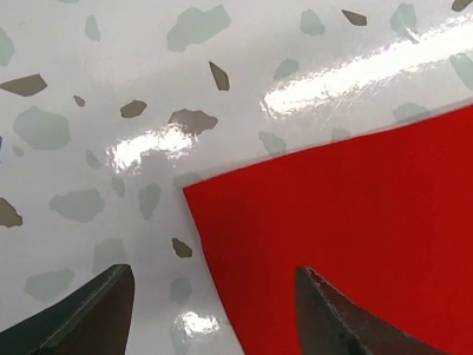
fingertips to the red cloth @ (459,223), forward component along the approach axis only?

Roughly 40 millimetres.

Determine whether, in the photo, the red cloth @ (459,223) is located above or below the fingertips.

The red cloth @ (459,223) appears above the fingertips in the photo.

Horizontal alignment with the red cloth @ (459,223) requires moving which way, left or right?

Right, no doubt.

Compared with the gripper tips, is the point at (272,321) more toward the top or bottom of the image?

The point at (272,321) is closer to the bottom edge than the gripper tips.

